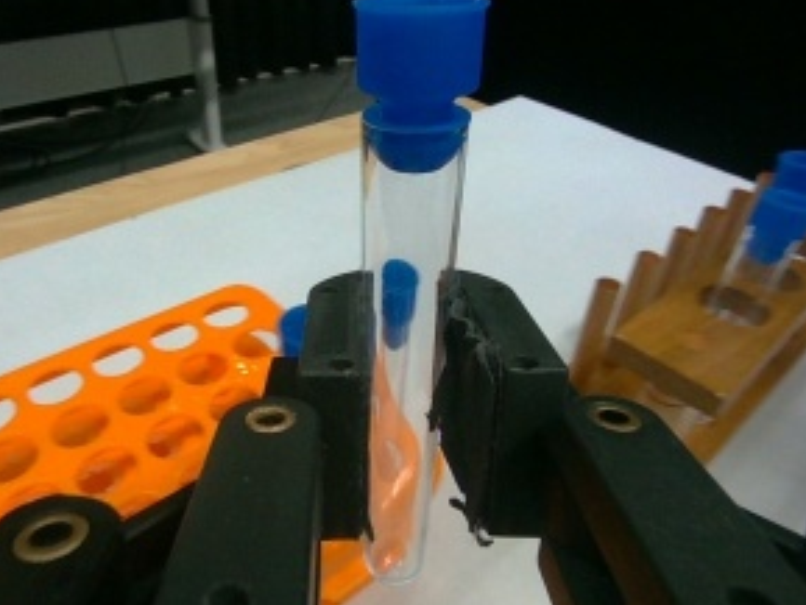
Which vertical line of a 3x3 composition grid lies farther from the blue cap @ x=785, y=213: right or left?
=> left
Suppose the robot picks up the test tube @ x=419, y=29, then the blue cap @ x=785, y=213. Which way does its hand move between the picks, left or right?
=> right
If the camera faces along -z, as in OpenGL, which would have the larger z coordinate, the test tube @ x=419, y=29 or the blue cap @ x=785, y=213?
=> the test tube
